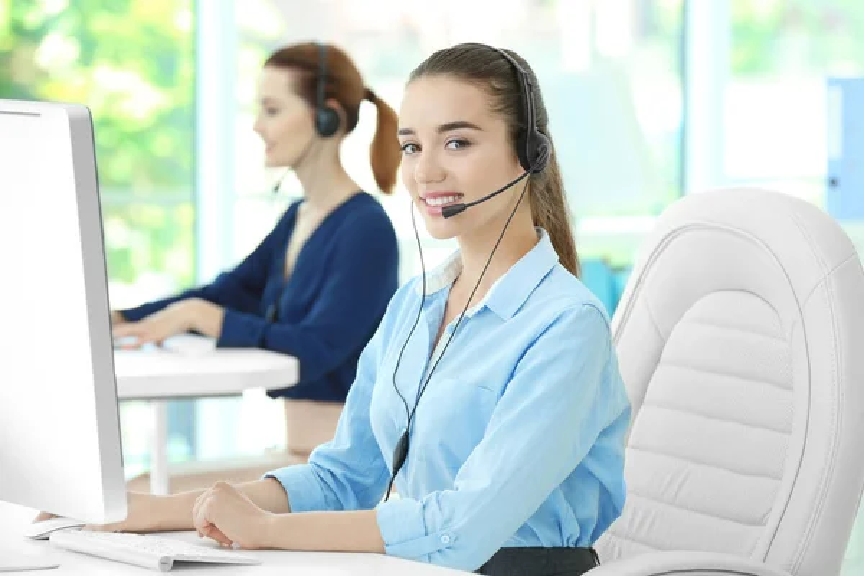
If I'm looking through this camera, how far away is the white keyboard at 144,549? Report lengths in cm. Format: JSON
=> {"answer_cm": 236}
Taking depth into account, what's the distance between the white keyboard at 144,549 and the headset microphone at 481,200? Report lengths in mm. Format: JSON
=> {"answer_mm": 639}
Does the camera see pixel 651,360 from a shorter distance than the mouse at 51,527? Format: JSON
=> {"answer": false}
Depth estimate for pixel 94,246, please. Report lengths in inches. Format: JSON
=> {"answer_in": 85}
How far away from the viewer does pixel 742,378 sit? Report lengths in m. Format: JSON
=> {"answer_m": 2.87}
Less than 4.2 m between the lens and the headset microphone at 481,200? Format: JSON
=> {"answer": true}
